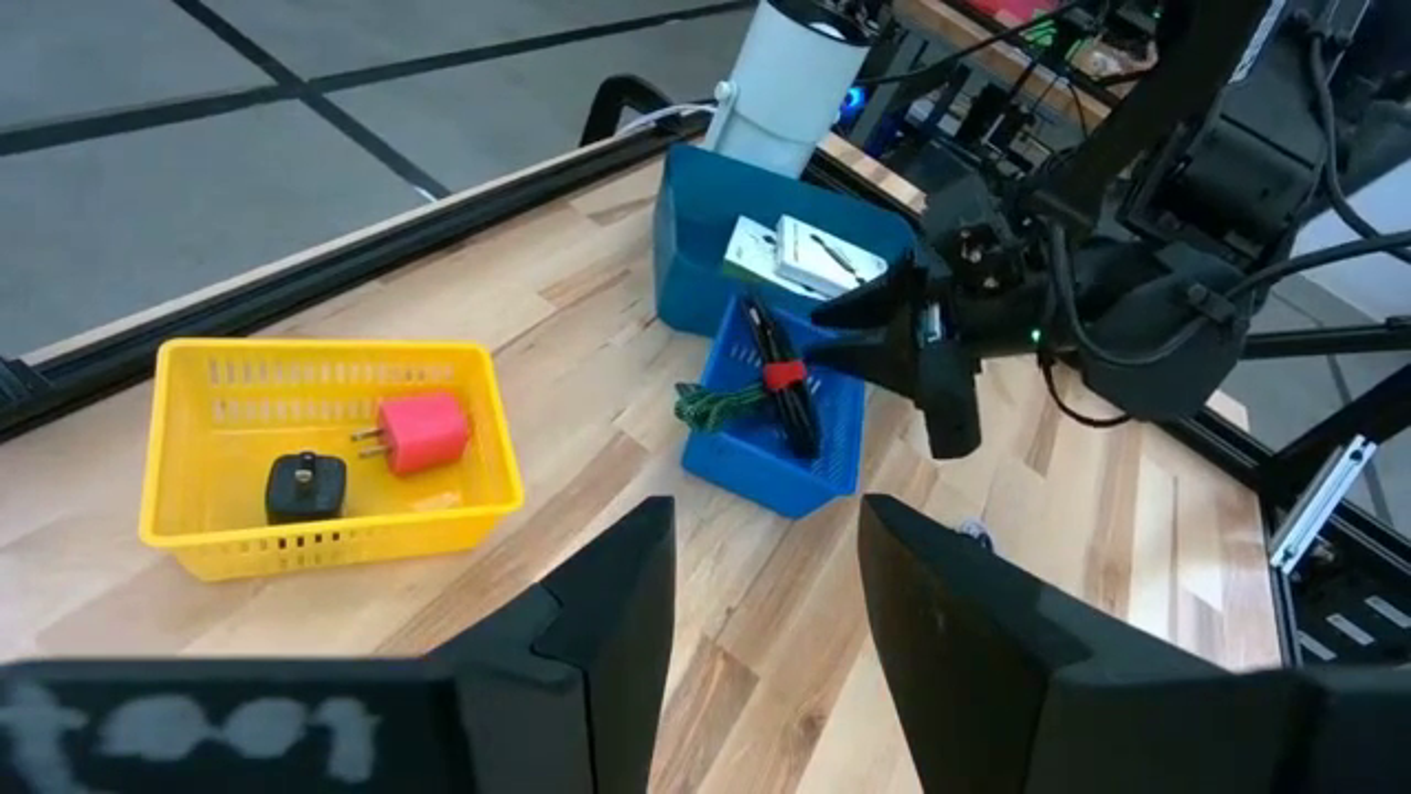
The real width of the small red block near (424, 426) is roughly 4.4 cm.
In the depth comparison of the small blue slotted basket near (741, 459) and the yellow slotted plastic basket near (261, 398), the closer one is the yellow slotted plastic basket.
